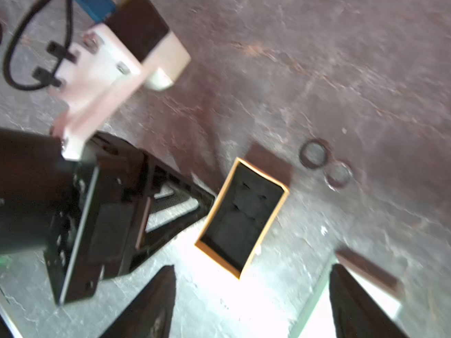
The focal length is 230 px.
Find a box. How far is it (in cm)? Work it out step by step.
Location: (251, 197)
Opposite edges: (214, 261), (264, 172)
Span in pixels = √((264 - 214)² + (261 - 172)²) = 102 px
True span ≈ 8.2 cm
Depth = focal length × true span / span in pixels = 230 × 8.2 / 102 = 18.5 cm
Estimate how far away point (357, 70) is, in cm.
19.7
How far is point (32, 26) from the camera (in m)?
0.267
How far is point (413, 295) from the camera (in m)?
0.178
